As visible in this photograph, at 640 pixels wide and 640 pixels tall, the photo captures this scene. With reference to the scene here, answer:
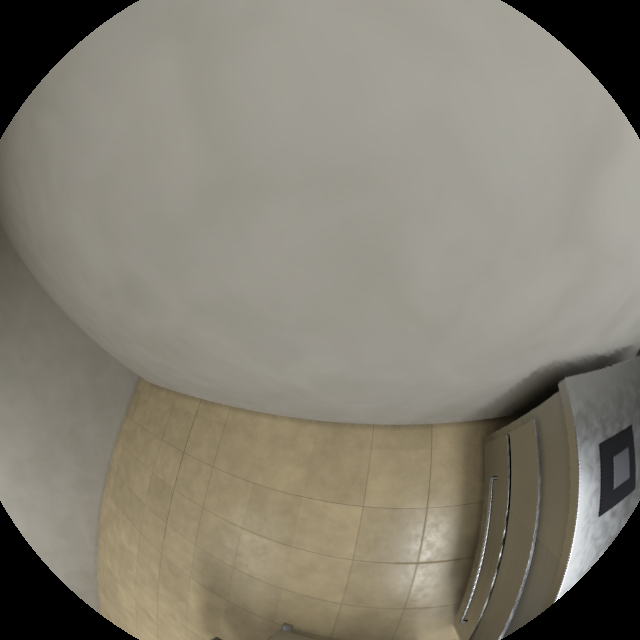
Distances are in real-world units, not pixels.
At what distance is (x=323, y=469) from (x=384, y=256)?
1.400 m

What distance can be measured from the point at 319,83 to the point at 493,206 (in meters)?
0.306

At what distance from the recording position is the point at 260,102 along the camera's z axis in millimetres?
187

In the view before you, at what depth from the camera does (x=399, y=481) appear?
1050 millimetres

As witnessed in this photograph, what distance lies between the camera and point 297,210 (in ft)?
1.069

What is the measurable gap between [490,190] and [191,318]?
833 mm

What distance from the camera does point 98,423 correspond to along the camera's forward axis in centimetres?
154.2

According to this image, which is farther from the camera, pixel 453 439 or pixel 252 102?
pixel 453 439

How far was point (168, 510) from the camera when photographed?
3.686 feet

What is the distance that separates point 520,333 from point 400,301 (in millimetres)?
395

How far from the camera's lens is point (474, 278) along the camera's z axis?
355 mm

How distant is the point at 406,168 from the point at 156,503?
2747 mm

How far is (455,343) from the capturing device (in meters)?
0.523

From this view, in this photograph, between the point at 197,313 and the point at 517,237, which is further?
the point at 197,313

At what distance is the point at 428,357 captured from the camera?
1.960 feet

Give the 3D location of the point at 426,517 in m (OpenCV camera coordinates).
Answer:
(0.636, 1.180, 0.837)

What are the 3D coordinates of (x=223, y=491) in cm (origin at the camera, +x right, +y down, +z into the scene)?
(-74.3, 132.1, 123.2)

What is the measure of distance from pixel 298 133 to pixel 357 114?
84mm

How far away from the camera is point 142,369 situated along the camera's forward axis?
1661 millimetres

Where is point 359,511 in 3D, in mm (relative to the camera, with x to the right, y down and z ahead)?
(243, 1176, 988)

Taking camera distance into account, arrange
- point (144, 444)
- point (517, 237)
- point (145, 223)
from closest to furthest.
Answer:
point (517, 237), point (145, 223), point (144, 444)

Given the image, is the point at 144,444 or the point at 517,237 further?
the point at 144,444

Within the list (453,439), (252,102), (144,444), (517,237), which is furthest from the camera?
(144,444)
